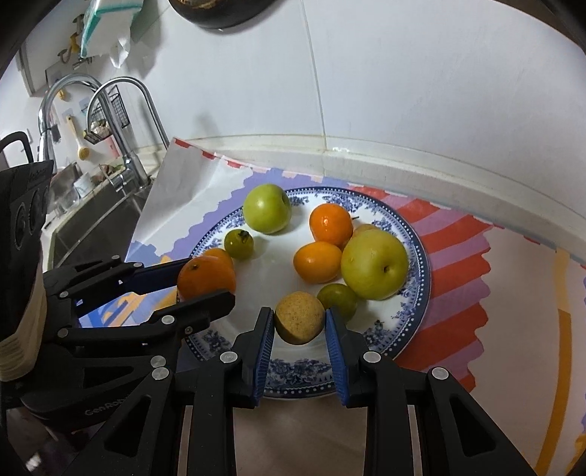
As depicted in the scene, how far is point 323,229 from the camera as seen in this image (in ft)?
0.608

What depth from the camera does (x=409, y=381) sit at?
0.198ft

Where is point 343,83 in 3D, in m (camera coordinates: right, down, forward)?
(0.052, -0.164, 0.202)

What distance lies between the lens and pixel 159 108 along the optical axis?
1.332 feet

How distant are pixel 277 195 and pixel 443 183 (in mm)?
170

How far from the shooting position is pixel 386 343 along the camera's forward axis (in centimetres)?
12.4

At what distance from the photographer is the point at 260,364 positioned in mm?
76

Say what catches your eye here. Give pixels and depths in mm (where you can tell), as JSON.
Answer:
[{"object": "small tan round fruit", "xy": [299, 317], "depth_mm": 109}, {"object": "blue-and-white plate", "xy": [416, 263], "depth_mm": 163}, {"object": "dark pan", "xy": [224, 7]}]

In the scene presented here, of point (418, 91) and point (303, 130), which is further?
point (303, 130)

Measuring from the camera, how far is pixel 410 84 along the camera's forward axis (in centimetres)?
16.4

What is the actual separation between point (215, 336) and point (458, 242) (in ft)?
0.757

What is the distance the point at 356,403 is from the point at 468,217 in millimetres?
219

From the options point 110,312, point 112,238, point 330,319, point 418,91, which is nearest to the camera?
point 330,319

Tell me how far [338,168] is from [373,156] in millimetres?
45

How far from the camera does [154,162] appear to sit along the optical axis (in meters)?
0.556

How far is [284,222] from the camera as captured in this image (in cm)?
22.2

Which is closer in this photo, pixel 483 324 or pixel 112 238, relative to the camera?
pixel 483 324

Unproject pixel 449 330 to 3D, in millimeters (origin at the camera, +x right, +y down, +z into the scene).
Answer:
(113, 65, 129)
